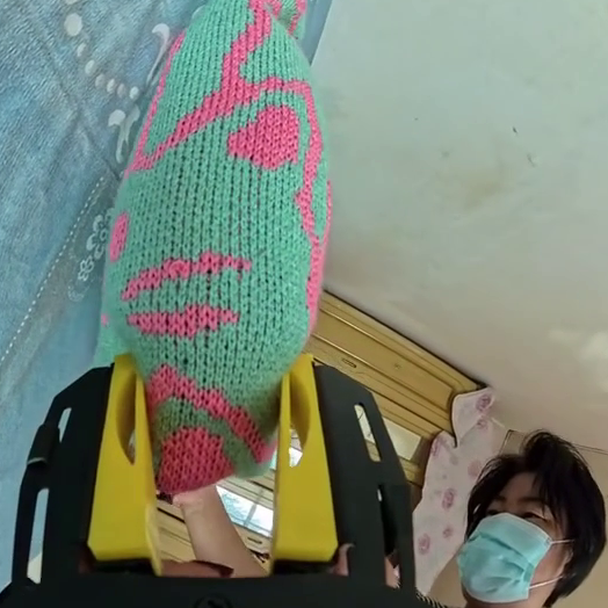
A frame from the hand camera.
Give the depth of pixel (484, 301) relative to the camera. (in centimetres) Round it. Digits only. 134
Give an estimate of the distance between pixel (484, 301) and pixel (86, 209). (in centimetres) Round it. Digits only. 146
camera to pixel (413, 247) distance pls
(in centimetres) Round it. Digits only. 124
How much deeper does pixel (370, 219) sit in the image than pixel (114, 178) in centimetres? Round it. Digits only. 94
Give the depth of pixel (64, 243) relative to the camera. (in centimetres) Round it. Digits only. 22
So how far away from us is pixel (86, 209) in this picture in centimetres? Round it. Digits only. 23
